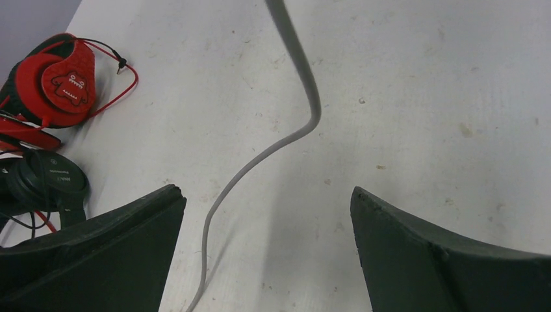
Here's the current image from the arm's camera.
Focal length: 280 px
Operator: What's the forward offset of the black headphones seen at 45,185 from the fingertips along the tool axis in cm? Leave out the unit.
Robot: 7.2
Operator: Check the distance from my fingertips to the red headphones seen at 49,89. Report lengths in cm. Leave out the unit.
Robot: 31.4
Operator: How far apart sideways are the gripper tips and the black headphones seen at 45,185, and in what direction in cm? Leave out the unit. Use signs: + is left.
Robot: 22.5
